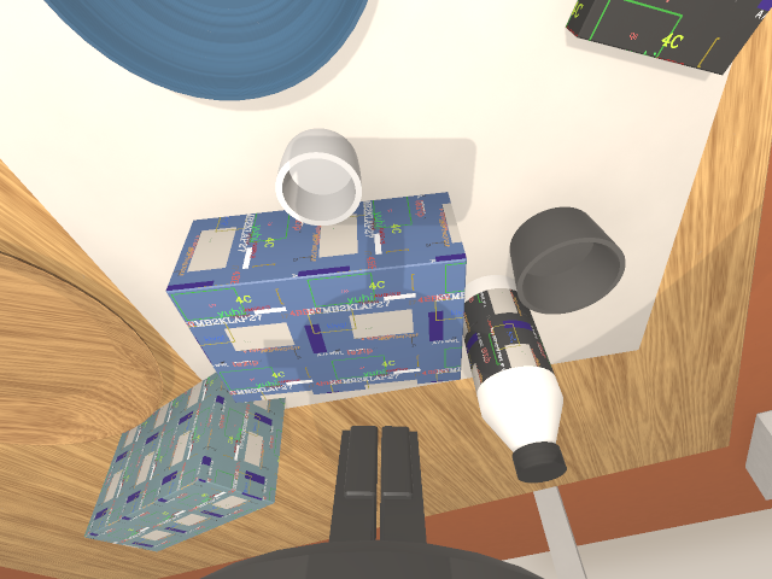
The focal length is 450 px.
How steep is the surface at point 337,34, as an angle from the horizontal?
Roughly 61°
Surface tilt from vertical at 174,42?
Roughly 39°
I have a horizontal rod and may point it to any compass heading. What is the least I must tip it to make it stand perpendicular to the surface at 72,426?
Roughly 60°
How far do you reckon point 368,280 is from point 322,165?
Roughly 8 cm
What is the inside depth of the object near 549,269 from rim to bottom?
Roughly 3 cm
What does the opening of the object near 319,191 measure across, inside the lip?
Roughly 4 cm
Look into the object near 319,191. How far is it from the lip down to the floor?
Roughly 3 cm
